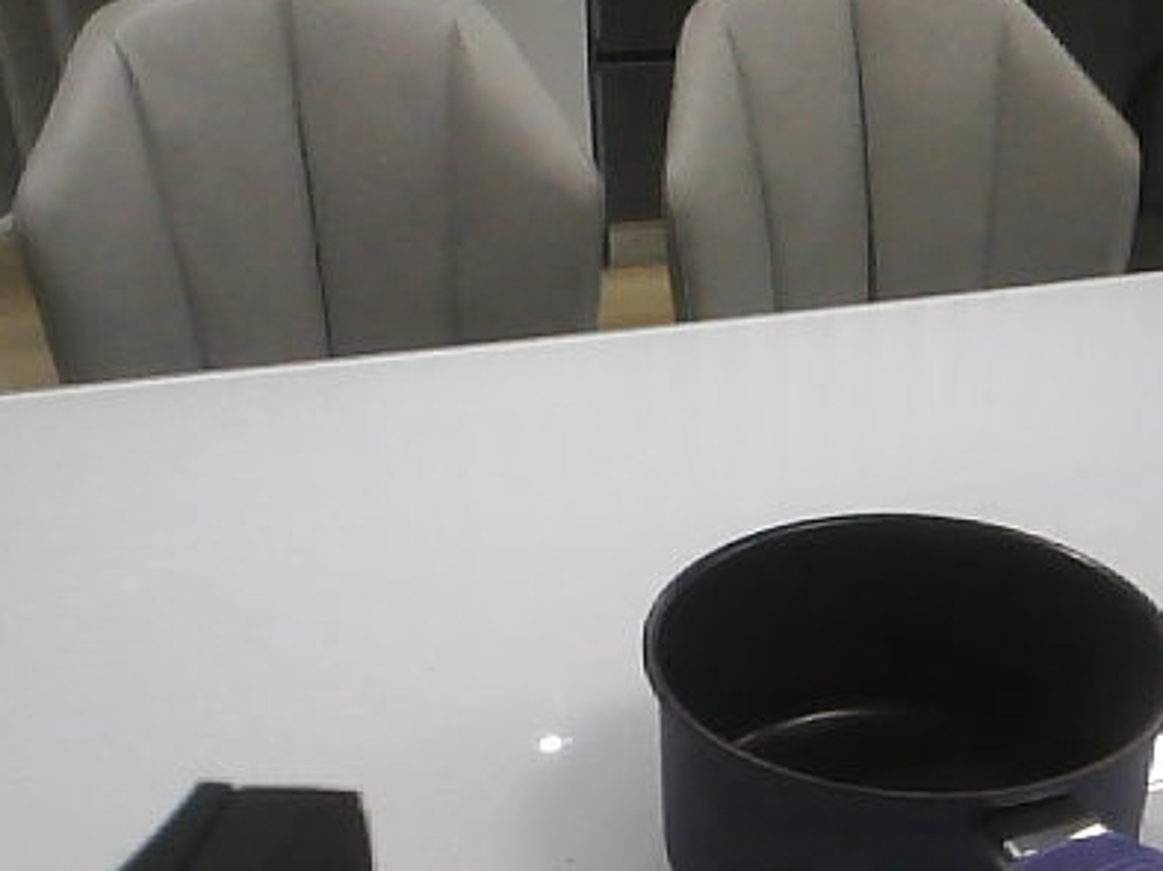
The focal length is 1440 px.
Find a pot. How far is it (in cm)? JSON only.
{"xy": [919, 707], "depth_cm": 55.0}
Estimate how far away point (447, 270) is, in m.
1.334
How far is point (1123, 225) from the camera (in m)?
1.391
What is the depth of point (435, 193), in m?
1.314
